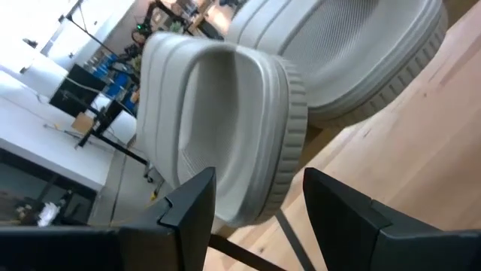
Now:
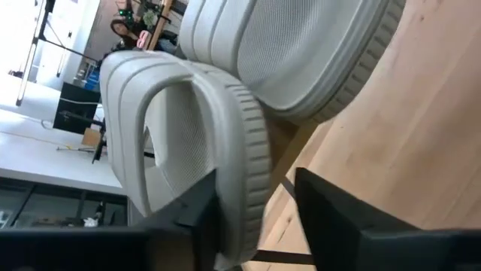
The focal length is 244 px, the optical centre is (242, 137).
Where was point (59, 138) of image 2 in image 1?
[50, 115]
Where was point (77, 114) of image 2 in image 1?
[76, 96]
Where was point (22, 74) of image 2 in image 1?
[36, 44]
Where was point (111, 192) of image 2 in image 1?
[82, 183]
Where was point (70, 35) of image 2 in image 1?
[95, 23]
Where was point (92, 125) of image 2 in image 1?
[87, 111]
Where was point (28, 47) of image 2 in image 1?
[52, 23]
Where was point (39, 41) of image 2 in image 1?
[65, 20]
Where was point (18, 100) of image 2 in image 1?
[24, 68]
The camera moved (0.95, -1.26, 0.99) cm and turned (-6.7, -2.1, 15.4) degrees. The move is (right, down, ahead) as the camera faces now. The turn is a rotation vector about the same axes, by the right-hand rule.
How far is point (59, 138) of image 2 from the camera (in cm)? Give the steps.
Same point in image 1: (50, 115)
Lens distortion: small
Corrected for the turn = (50, 115) rotated by (6.7, 2.1, -15.4) degrees = (60, 137)
Parallax in x = 60 − 59 = 1 px, too small to triangulate
Estimated depth ≈ 390.9 cm
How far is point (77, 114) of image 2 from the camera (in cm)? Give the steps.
Same point in image 1: (76, 96)
Lens distortion: small
Corrected for the turn = (76, 96) rotated by (6.7, 2.1, -15.4) degrees = (78, 112)
Parallax in y = 112 − 114 = -2 px, too small to triangulate
Estimated depth ≈ 237.9 cm
